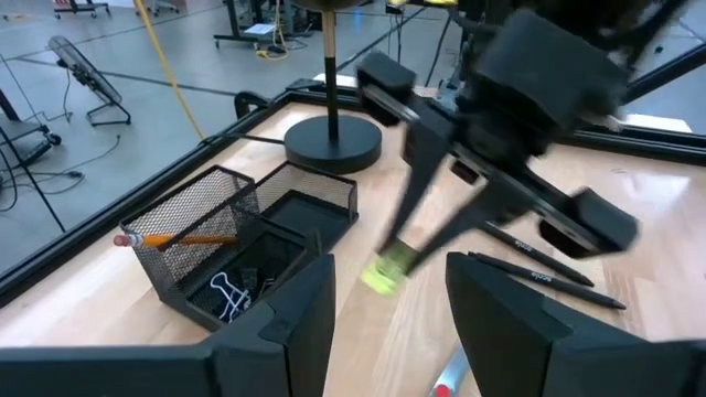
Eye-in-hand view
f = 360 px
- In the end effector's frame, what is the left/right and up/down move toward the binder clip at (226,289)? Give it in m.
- Left: 0.128 meters and down: 0.130 meters.
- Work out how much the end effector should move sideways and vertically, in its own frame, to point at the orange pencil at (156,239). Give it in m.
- Left: 0.158 meters and down: 0.060 meters.
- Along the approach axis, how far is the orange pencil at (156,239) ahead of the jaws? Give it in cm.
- 13.9 centimeters.
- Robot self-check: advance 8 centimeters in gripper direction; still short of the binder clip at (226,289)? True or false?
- True.
